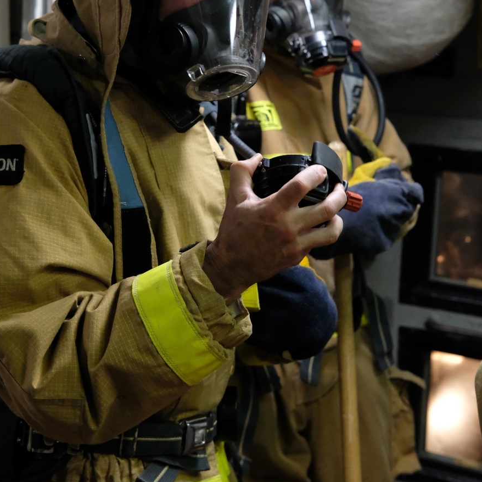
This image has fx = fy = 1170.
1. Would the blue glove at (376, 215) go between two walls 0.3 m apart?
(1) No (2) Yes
(2) Yes
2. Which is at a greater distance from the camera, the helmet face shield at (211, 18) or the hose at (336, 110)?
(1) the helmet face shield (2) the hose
(2) the hose
